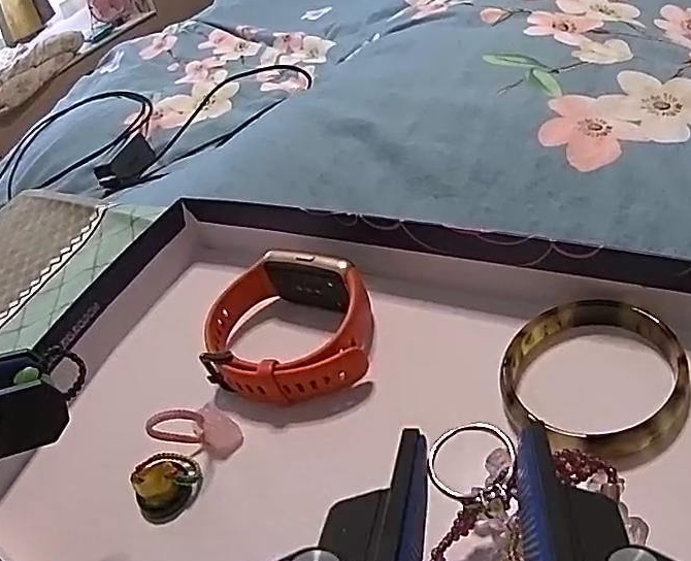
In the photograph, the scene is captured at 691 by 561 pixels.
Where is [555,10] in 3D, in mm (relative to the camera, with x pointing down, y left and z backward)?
(-271, -199, -565)

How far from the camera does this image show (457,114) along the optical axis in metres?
0.465

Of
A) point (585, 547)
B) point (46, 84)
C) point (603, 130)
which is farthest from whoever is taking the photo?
point (46, 84)

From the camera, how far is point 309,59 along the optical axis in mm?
838

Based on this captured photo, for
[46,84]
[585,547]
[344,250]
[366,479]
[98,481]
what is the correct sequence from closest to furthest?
[585,547] < [366,479] < [98,481] < [344,250] < [46,84]

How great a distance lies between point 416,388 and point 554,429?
2.18 inches

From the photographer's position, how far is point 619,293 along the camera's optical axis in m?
0.203

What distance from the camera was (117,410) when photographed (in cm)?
25.6

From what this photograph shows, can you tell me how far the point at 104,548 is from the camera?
0.672ft

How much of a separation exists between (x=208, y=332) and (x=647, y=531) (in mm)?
173

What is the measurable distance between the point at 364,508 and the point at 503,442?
0.105m

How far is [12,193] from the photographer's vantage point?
2.805ft

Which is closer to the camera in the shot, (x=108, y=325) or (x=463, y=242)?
(x=463, y=242)

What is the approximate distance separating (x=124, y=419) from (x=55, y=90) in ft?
7.091

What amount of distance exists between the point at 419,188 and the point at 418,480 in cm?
35.8

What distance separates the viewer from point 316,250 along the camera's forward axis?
27.7 centimetres

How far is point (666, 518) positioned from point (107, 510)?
19.2 cm

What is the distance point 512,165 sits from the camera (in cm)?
41.9

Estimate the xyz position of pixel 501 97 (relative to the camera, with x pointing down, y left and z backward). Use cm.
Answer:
(-14.1, -11.6, -46.0)

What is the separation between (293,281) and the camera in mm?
258

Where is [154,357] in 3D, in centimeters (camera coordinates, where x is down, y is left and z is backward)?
(3.3, 8.7, -27.4)

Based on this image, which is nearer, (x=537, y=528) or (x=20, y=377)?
(x=537, y=528)

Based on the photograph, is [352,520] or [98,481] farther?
[98,481]
